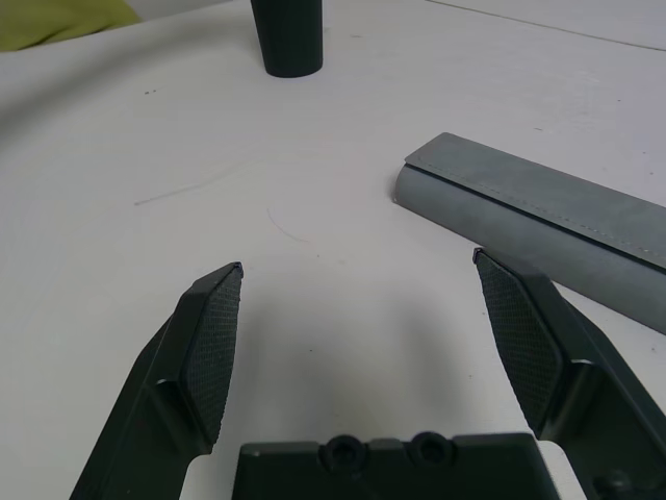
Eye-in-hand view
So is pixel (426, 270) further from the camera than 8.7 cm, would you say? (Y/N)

Y

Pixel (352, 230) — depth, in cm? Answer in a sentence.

The z-distance from the camera to pixel (352, 230) is 23.7 cm.

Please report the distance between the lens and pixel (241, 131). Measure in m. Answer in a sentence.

Pixel (241, 131) appears at a camera distance of 0.320 m.

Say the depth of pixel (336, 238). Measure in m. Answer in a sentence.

The camera sees pixel (336, 238) at a depth of 0.233 m.

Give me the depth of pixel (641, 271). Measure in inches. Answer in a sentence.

The distance between the lens and pixel (641, 271) is 6.8 in.

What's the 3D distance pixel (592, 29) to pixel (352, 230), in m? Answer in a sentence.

From pixel (592, 29) to pixel (352, 230) it is 0.423 m.

